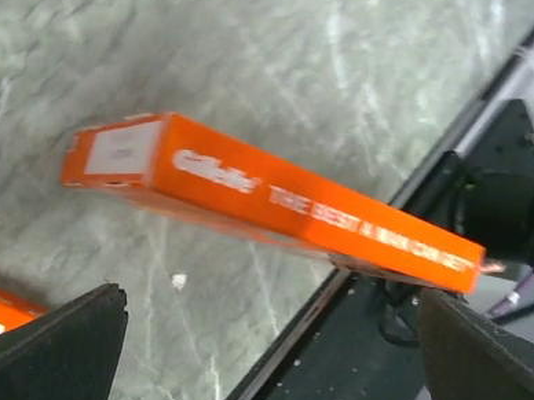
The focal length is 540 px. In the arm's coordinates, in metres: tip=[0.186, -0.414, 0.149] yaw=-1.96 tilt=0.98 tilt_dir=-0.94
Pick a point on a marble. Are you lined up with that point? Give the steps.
Marble: pixel (328, 32)
Where the gripper would land if it went straight down: (107, 250)
Offset right in the picture: about 0.128 m
Offset up in the picture: about 0.121 m
Picture right, in the arm's axes = (cos(yaw), sin(yaw)) = (cos(-1.96), sin(-1.96)) = (-0.379, -0.925)
Picture up, in the arm's axes = (-sin(yaw), cos(yaw)) = (0.925, -0.379)
Move = offset right * picture right + offset up * picture up = 0.128 * (-0.379, -0.925) + 0.121 * (0.925, -0.379) = (0.063, -0.164) m
Target = tip + move = (0.186, -0.414) + (0.063, -0.164) = (0.249, -0.578) m
Length of the move = sqrt(0.063^2 + (-0.164)^2) = 0.176 m
Lined up (within 0.02 m)? 0.176 >= 0.02, so no
